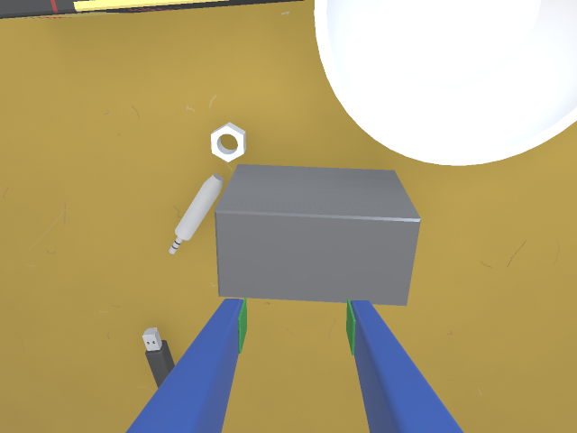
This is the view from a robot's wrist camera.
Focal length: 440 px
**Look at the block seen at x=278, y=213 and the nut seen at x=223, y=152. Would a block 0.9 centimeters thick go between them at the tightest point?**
no

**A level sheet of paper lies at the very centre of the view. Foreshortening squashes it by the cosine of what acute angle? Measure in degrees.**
24

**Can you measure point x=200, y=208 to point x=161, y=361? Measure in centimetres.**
10.7

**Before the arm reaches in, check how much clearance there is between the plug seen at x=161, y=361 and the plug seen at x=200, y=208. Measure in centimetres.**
5.6

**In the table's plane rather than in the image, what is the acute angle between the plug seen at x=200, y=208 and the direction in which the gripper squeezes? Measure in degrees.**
56

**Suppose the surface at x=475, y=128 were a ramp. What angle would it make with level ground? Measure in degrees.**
50

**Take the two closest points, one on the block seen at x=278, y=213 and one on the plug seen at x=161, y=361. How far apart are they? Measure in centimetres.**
8.4

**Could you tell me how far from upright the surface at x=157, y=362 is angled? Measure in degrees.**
88

